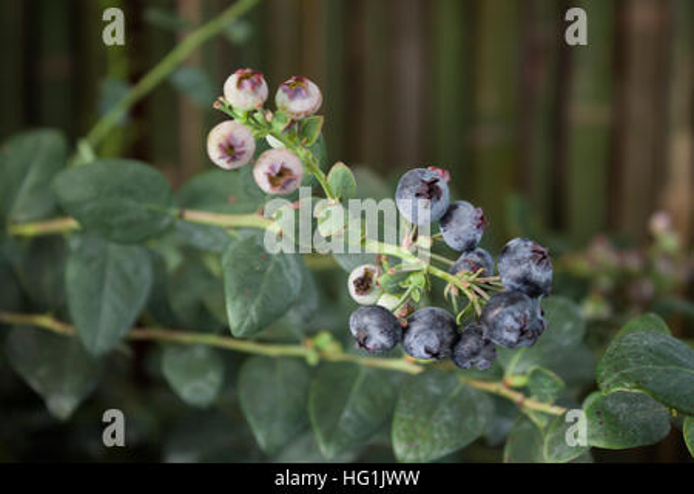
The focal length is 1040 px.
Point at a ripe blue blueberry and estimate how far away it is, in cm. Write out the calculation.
Location: (511, 320)
Edge pixels: (483, 309), (540, 331)
Apparent size = √((540 - 483)² + (331 - 309)²) = 61 px
True size ≈ 1.3 cm
Distance from the camera = focal length × true size / apparent size = 1040 × 1.3 / 61 = 22.2 cm
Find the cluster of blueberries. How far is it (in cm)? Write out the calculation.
Location: (440, 323)
Edge pixels: (355, 270), (540, 298)
Apparent size = √((540 - 355)² + (298 - 270)²) = 187 px
True size ≈ 4.1 cm
Distance from the camera = focal length × true size / apparent size = 1040 × 4.1 / 187 = 22.8 cm
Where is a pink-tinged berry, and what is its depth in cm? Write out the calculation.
Location: (230, 145)
Edge pixels: (207, 141), (255, 150)
Apparent size = √((255 - 207)² + (150 - 141)²) = 49 px
True size ≈ 1.1 cm
Distance from the camera = focal length × true size / apparent size = 1040 × 1.1 / 49 = 23.3 cm
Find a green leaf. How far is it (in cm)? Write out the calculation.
Location: (116, 199)
Edge pixels: (53, 184), (173, 213)
Apparent size = √((173 - 53)² + (213 - 184)²) = 123 px
True size ≈ 3.5 cm
Distance from the camera = focal length × true size / apparent size = 1040 × 3.5 / 123 = 29.6 cm
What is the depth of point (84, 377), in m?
0.331
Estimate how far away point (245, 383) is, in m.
0.308
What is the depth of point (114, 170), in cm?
29.4
